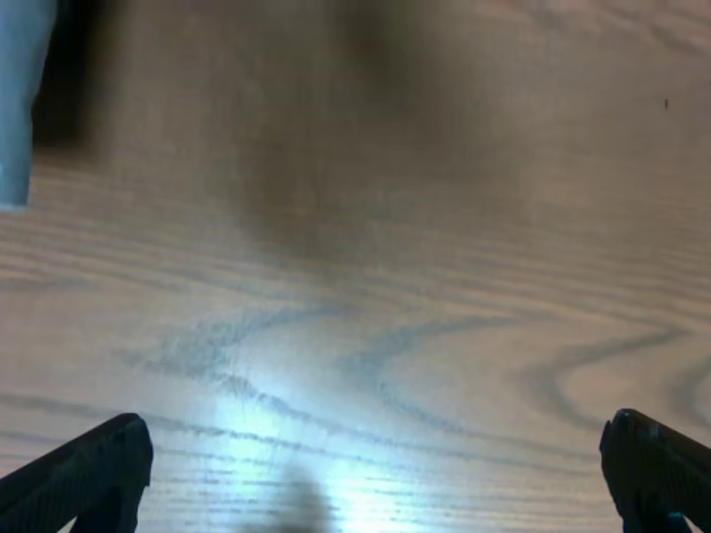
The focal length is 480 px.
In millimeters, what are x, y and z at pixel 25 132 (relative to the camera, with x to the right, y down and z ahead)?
(-130, -53, 194)

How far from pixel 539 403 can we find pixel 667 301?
0.106 metres

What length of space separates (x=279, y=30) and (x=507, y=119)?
14.2cm

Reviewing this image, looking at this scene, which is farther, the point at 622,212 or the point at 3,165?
the point at 622,212

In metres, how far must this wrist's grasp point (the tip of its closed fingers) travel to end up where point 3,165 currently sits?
0.181

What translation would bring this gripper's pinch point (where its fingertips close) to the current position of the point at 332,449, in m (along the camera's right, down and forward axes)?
(-0.016, 0.072, 0.183)

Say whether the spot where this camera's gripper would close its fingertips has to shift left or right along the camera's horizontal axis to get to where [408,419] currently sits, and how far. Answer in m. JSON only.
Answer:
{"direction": "right", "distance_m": 0.028}

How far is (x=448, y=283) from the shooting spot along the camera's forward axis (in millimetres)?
283

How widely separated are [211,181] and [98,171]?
0.194 feet

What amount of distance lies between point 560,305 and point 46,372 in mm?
295

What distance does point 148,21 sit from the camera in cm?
26.7

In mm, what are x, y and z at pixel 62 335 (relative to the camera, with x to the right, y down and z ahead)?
(-157, 37, 264)

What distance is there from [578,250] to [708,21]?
0.174 metres

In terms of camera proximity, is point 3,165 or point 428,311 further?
point 428,311

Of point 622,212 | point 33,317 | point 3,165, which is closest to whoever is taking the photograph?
point 3,165

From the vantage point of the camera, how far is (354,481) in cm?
28.0

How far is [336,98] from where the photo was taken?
10.88 inches

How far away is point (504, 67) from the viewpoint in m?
0.285

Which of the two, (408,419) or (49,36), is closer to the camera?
(49,36)

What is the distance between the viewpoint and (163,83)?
0.878 feet

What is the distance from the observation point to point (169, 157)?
0.880 ft

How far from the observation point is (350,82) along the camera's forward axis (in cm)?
27.7

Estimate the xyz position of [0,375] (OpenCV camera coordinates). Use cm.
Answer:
(-18.8, 5.8, 26.1)

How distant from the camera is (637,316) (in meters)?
0.295

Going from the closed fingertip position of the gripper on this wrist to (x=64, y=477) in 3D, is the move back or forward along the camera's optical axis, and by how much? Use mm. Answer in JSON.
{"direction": "back", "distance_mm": 23}

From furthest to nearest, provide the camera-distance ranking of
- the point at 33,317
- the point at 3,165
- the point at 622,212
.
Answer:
the point at 622,212
the point at 33,317
the point at 3,165

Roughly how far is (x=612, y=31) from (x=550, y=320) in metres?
0.185
